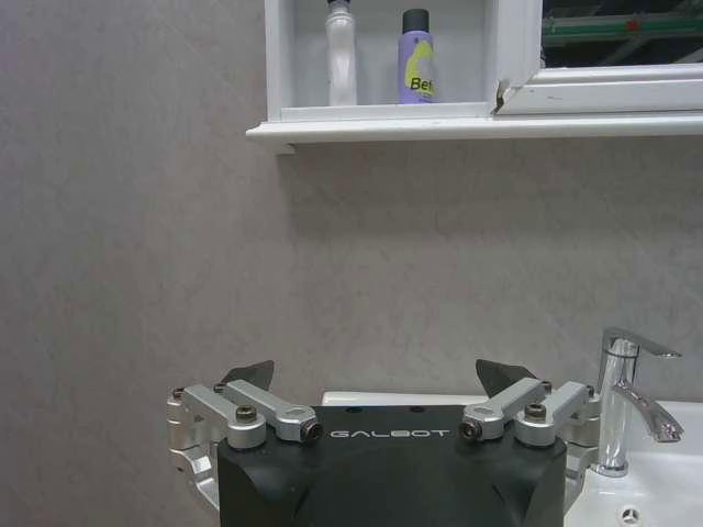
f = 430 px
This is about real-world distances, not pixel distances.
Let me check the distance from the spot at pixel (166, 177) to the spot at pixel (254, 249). 6.9 inches
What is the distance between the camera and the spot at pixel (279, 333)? 26.4 inches
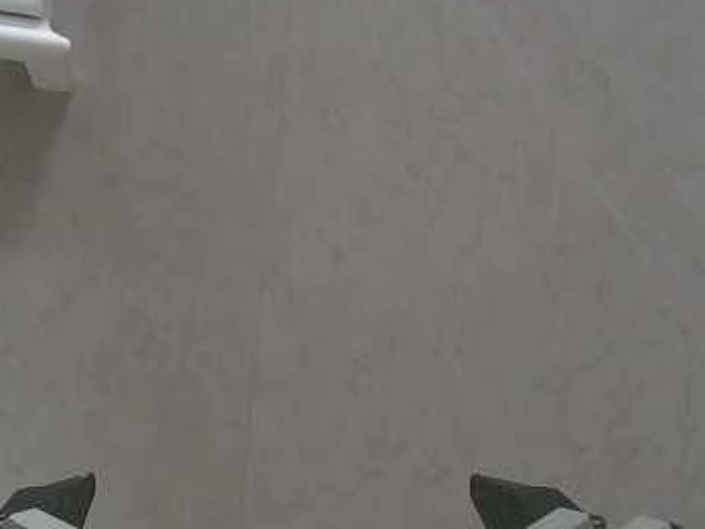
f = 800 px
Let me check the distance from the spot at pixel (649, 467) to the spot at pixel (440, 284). 10.5 inches
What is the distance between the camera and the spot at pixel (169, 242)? 23.9 inches
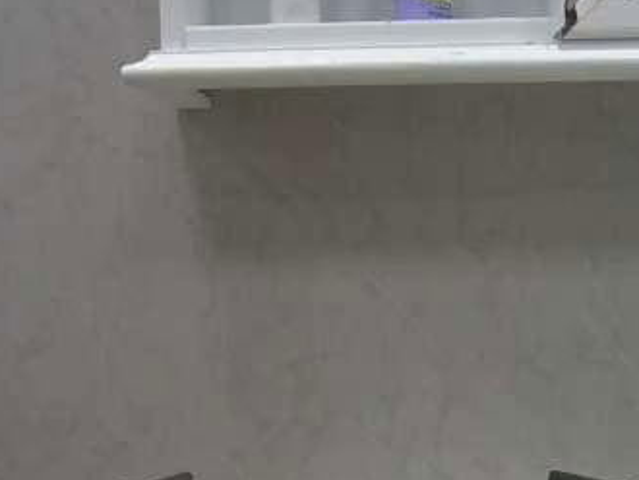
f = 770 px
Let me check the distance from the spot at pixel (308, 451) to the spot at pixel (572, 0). 15.9 inches
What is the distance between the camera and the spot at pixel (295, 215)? 25.2 inches
